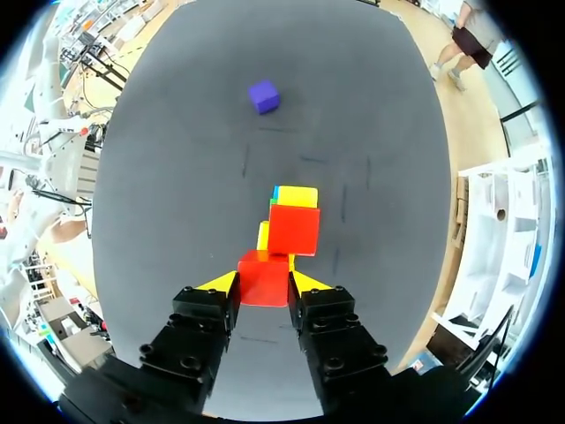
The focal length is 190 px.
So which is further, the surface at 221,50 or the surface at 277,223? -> The surface at 221,50
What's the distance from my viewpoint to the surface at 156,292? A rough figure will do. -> About 24 centimeters
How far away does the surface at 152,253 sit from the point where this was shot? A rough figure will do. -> About 24 centimeters
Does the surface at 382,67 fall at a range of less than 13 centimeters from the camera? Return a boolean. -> False
